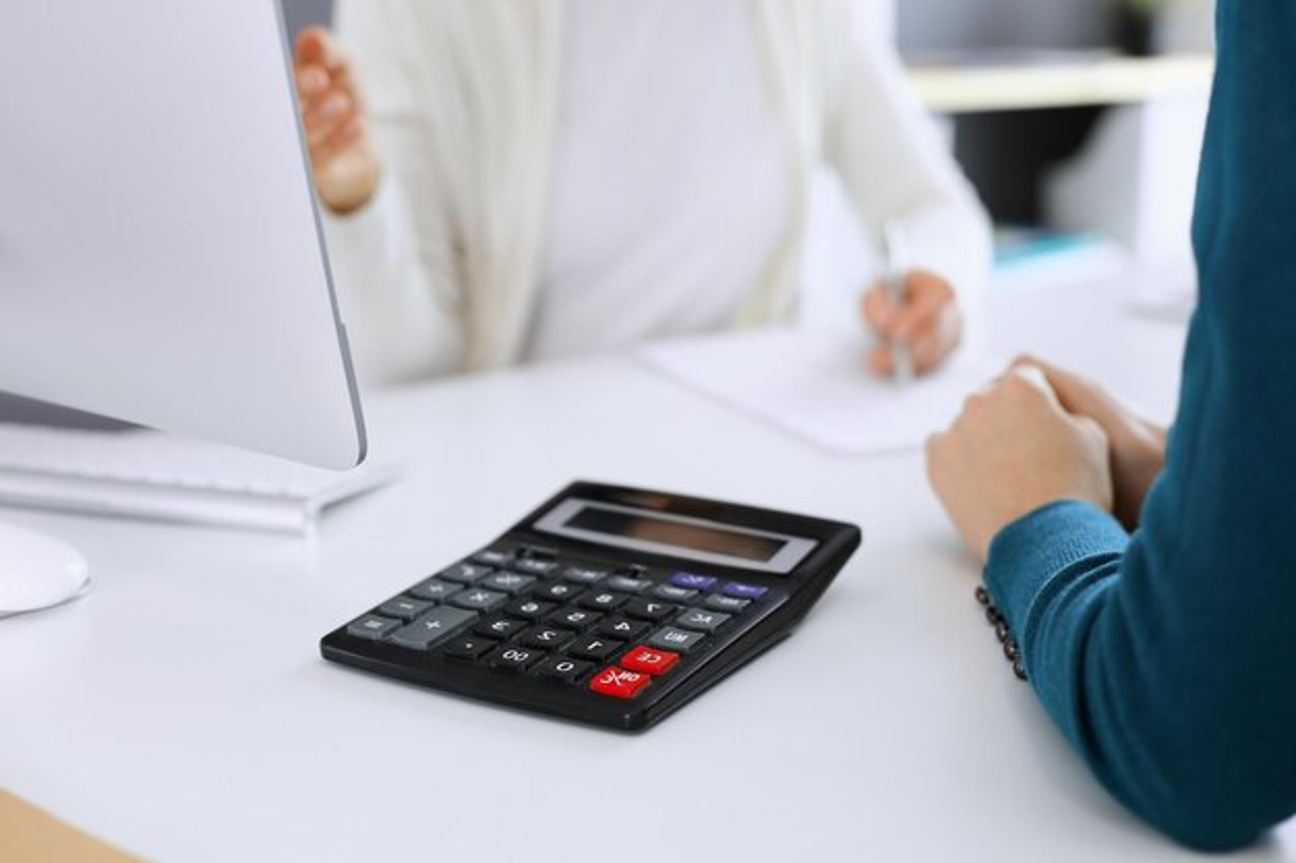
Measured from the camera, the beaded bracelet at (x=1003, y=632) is 37.3 in away.
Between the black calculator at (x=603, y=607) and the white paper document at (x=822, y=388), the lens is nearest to the black calculator.
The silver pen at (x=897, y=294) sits 55.3 in from the camera.
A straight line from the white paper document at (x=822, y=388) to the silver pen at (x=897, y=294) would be 3.8 in long.
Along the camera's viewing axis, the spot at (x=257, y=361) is 37.9 in out.
